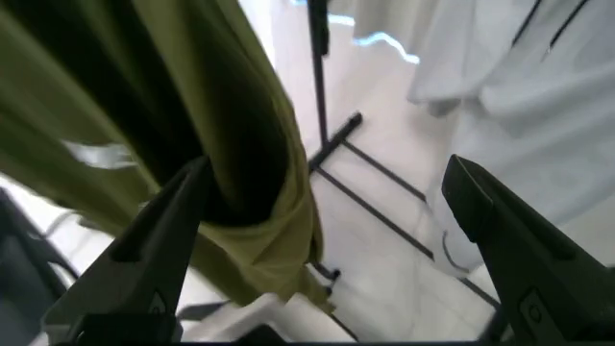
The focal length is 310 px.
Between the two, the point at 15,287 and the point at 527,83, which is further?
the point at 527,83

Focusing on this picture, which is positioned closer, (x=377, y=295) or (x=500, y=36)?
(x=500, y=36)

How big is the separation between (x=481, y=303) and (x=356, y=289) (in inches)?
14.07

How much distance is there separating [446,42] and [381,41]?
31.93 inches

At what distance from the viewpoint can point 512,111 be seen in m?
0.382

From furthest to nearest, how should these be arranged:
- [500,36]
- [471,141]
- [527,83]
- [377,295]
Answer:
[377,295], [471,141], [500,36], [527,83]

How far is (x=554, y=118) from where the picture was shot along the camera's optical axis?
0.309 m

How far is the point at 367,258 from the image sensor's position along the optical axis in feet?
3.153

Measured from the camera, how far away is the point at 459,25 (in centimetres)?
56.0

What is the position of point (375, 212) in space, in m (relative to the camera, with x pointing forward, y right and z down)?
(1.018, 0.224, 0.132)

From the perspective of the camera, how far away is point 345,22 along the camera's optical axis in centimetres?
141.1

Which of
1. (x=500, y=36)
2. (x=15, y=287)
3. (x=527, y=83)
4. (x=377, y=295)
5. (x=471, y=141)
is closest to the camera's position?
(x=15, y=287)

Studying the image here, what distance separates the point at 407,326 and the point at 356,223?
0.327 metres

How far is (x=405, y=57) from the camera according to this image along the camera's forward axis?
4.259 feet

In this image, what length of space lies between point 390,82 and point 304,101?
1.172 feet

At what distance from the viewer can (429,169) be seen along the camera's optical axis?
107.6 centimetres

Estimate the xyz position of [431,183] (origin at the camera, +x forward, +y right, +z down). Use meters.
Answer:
(1.053, 0.424, 0.036)

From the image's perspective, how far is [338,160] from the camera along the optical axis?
3.660ft

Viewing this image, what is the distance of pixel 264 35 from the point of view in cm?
141.6

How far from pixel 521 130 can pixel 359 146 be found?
2.531 ft

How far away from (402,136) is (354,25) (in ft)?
1.803

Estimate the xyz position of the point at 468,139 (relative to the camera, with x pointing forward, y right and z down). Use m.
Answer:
(0.552, 0.288, -0.058)
